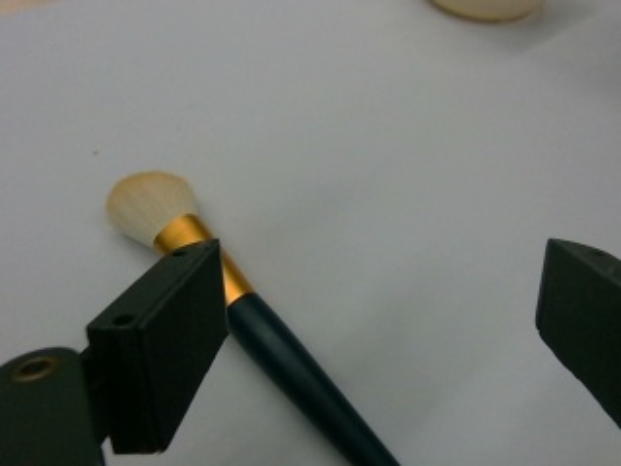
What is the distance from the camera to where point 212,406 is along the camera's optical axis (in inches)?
6.05

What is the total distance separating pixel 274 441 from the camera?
5.74 inches

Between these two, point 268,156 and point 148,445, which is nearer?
point 148,445

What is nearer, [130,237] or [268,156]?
[130,237]

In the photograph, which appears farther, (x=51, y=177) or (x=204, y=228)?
(x=51, y=177)

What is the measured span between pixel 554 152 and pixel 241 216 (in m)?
0.17

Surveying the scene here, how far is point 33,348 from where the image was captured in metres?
0.17

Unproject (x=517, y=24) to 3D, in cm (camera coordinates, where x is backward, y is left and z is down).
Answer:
(-30.0, -15.4, -15.6)

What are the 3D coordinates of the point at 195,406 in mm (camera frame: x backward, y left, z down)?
(-154, 41, 62)

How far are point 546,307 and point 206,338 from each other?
2.99 inches

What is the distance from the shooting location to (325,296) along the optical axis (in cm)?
17.7

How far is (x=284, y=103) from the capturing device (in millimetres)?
251

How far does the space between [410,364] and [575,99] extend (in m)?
0.20

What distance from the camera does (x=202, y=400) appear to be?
0.509 ft

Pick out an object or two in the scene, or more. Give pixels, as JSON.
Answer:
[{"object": "brush", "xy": [229, 292]}]

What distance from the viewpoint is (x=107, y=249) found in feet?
0.64

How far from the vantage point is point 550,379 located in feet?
0.50

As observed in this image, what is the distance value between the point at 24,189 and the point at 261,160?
4.50 inches
